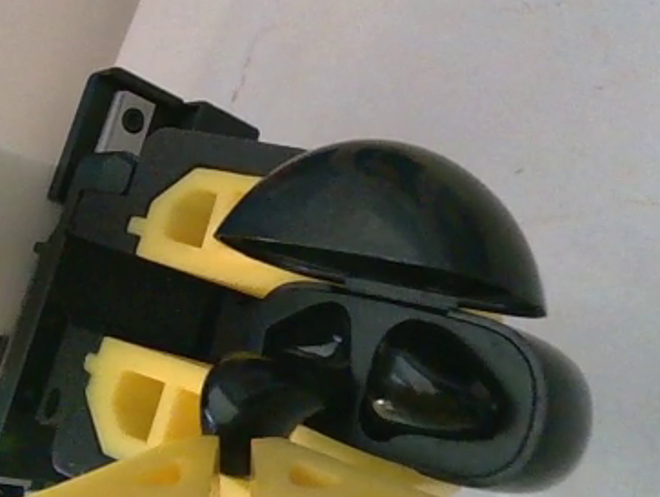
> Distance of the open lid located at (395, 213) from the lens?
Around 3.4 in.
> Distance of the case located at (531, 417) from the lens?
Around 3.3 in.
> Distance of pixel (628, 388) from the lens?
Around 9.9 in.
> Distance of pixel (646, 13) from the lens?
Around 10.5 in.
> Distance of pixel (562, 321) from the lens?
Around 10.7 in.
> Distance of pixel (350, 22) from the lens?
Around 15.0 in.
